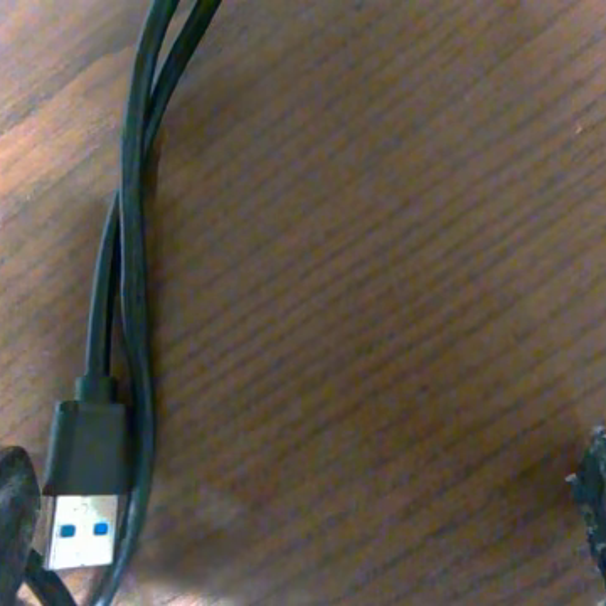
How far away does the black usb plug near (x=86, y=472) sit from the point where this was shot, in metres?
approx. 0.106 metres
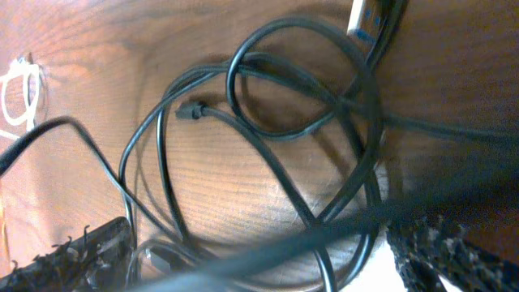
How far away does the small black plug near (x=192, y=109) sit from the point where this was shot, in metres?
approx. 0.153 metres
